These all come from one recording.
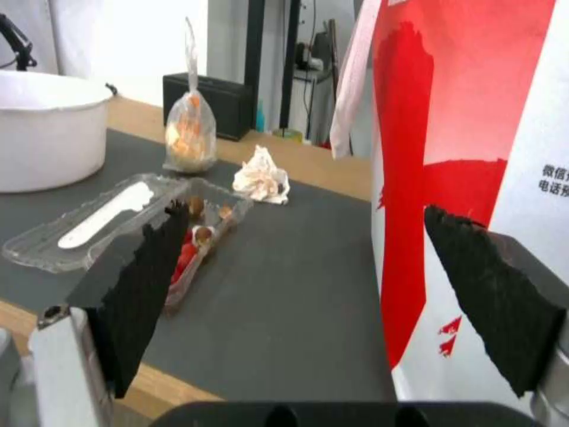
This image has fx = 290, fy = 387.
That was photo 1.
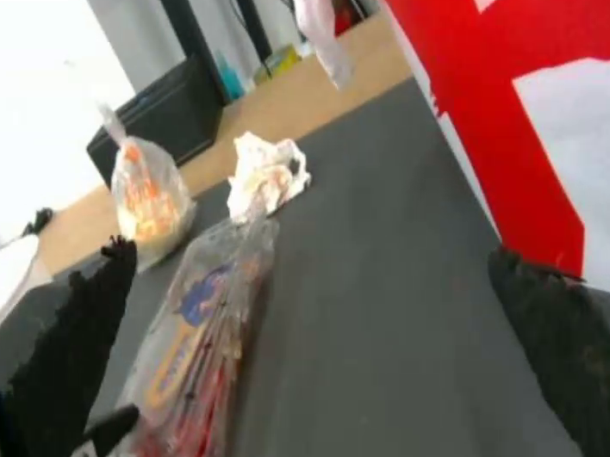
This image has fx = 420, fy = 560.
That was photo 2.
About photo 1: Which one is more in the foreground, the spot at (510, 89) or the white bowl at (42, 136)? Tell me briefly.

The spot at (510, 89), I think.

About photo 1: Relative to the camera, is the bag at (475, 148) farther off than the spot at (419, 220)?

no

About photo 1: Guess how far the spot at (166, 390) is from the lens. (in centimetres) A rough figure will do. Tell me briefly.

Around 22 cm.

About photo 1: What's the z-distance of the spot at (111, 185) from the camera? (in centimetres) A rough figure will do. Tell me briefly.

Somewhere near 45 cm.

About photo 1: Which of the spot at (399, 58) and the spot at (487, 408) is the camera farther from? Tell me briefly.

It would be the spot at (399, 58).

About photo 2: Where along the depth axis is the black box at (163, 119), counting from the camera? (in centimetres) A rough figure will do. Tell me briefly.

Depth: 68 cm.

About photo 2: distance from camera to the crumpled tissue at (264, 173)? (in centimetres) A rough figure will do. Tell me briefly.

I'd say 46 cm.

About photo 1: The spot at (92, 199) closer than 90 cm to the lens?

yes

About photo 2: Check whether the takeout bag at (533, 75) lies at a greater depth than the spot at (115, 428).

no

